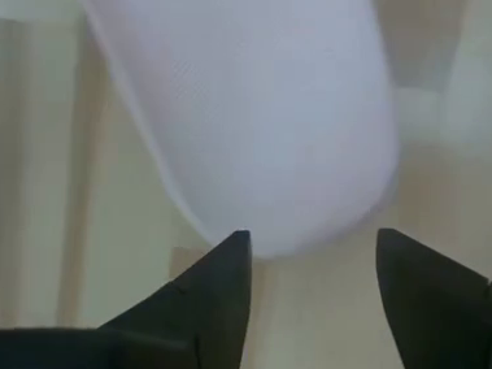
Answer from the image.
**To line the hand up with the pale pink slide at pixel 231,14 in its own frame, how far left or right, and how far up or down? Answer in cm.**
left by 2.6cm / up by 5.5cm

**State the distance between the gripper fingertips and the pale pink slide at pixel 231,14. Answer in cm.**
8.6cm

